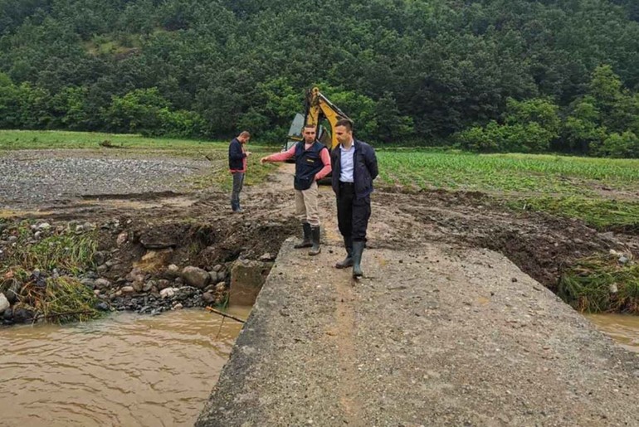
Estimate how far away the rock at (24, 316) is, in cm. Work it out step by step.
Opposite edges: (13, 315), (33, 315)
Real size ≈ 26.8 cm
Size in the image = 33 - 13 = 20 px
Focal length ≈ 510 px
Depth = focal length · real size / size in the image = 510 · 26.8 / 20 = 683.4 cm
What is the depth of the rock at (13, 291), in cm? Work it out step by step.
Opposite edges: (15, 278), (11, 304)
Real size ≈ 35.2 cm
Size in the image = √((15 - 11)² + (304 - 278)²) = 26 px
Depth = focal length · real size / size in the image = 510 · 35.2 / 26 = 690.5 cm
